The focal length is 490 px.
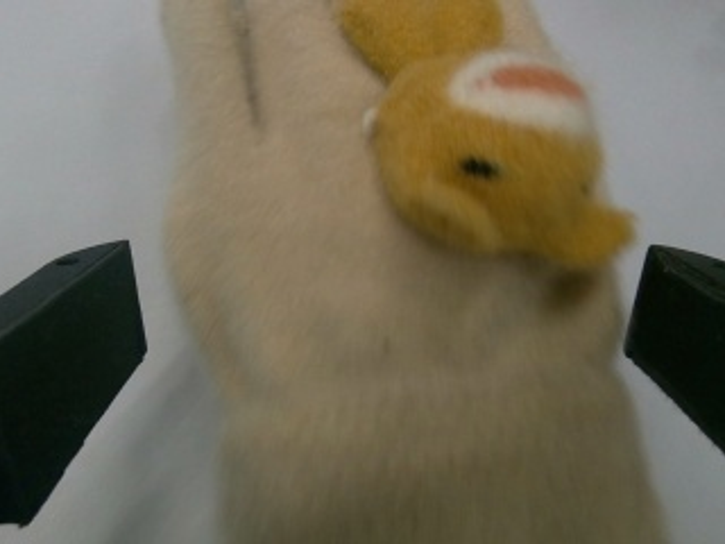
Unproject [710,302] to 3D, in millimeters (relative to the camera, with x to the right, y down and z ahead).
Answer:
(47, 4, 66)

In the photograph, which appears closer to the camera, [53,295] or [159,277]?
[53,295]

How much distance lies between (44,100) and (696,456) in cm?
20.1

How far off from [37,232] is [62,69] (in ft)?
0.171

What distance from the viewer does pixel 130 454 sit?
0.113m

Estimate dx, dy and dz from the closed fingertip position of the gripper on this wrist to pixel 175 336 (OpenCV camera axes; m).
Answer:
(-0.055, 0.014, 0.010)

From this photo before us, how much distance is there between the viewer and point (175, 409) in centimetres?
11.7

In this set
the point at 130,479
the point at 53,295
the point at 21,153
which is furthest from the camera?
the point at 21,153

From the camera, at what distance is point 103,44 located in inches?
5.77

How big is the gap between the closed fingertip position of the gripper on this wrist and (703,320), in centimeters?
5.9

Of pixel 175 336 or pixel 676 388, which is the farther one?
pixel 175 336

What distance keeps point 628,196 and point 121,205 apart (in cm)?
14.3

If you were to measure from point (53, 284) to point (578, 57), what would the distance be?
0.161 metres

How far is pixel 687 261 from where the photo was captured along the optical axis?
0.238 feet

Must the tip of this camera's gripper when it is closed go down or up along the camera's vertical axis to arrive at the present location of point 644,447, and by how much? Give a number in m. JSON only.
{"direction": "down", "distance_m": 0.042}

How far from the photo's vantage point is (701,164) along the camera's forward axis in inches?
5.91

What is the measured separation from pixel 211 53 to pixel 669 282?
0.109 metres

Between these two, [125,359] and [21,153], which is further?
[21,153]

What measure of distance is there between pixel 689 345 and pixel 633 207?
8.4cm

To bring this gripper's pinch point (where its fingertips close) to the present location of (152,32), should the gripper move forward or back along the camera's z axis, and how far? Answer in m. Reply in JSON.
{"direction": "forward", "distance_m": 0.039}

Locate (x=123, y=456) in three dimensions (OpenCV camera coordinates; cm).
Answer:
(-5.6, 4.3, 11.3)

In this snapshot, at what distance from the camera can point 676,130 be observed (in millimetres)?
153

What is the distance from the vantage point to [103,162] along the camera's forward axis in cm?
13.4

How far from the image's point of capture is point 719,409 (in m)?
0.067

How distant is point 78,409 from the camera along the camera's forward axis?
0.220 feet

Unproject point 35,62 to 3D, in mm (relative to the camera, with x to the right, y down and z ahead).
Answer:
(-97, -62, 143)

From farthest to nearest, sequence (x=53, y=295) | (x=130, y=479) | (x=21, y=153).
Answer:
(x=21, y=153) → (x=130, y=479) → (x=53, y=295)
